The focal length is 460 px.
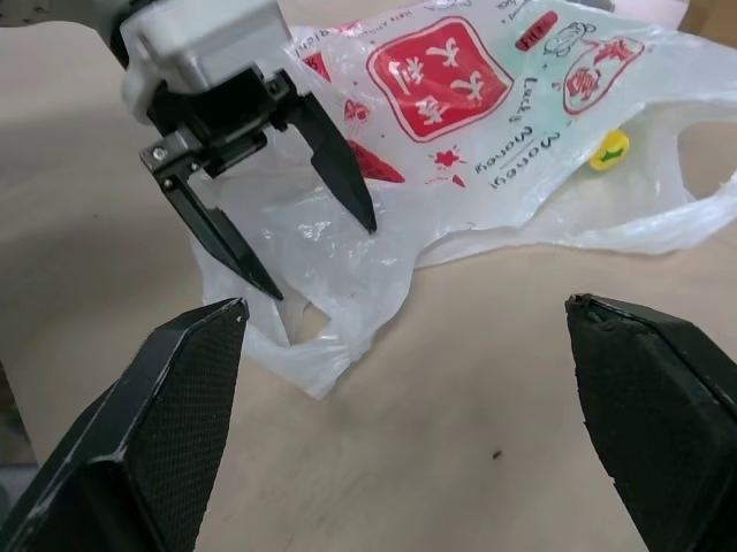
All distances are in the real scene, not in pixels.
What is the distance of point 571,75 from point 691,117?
0.067 meters

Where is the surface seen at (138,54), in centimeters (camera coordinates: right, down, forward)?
(-7.7, -7.7, 15.5)

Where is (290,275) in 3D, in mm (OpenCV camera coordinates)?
(-35, 0, 225)

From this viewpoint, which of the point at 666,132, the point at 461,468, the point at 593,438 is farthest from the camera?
the point at 666,132

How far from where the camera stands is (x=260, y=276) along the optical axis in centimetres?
20.7

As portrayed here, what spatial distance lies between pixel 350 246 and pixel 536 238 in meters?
0.099

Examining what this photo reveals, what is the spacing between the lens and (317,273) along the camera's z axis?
226 millimetres

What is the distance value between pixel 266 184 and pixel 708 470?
0.788 ft

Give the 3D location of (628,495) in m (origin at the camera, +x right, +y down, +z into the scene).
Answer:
(0.044, 0.036, 0.074)

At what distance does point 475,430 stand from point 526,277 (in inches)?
3.42

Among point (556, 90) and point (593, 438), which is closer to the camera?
point (593, 438)

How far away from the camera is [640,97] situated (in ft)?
0.764

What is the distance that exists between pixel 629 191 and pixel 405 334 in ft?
0.513

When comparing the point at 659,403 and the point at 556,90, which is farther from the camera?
the point at 556,90

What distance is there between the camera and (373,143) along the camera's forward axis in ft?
0.943

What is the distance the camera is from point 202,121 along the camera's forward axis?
0.183 metres

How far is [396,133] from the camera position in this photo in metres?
0.292

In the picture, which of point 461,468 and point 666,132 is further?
point 666,132

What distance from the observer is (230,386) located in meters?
0.090

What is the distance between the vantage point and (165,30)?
134mm

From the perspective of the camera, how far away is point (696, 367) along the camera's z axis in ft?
0.210

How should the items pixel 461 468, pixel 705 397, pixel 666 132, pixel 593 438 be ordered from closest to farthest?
pixel 705 397
pixel 593 438
pixel 461 468
pixel 666 132

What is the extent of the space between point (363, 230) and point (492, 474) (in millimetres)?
133
